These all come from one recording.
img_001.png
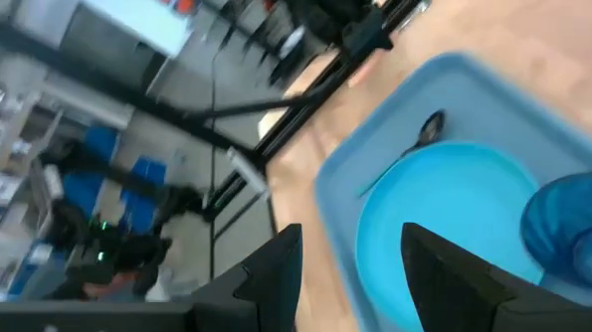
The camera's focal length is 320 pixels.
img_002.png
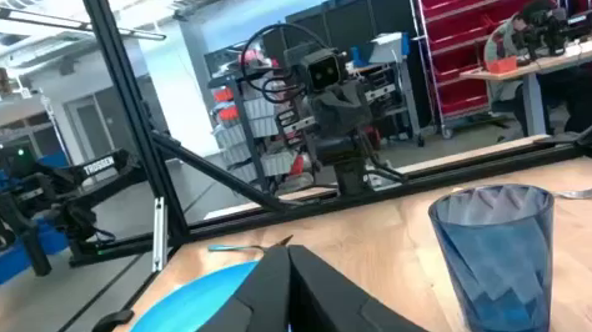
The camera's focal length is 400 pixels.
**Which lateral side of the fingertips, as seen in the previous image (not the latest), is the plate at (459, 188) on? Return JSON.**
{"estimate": "right"}

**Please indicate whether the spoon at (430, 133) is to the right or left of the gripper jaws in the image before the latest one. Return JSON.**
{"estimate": "right"}

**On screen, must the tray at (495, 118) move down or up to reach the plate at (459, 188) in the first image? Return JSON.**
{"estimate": "down"}

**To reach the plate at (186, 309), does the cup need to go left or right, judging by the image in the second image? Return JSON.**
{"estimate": "left"}

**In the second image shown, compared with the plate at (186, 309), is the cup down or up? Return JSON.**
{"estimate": "up"}

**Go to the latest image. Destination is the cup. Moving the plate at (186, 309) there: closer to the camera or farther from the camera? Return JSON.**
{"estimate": "closer"}

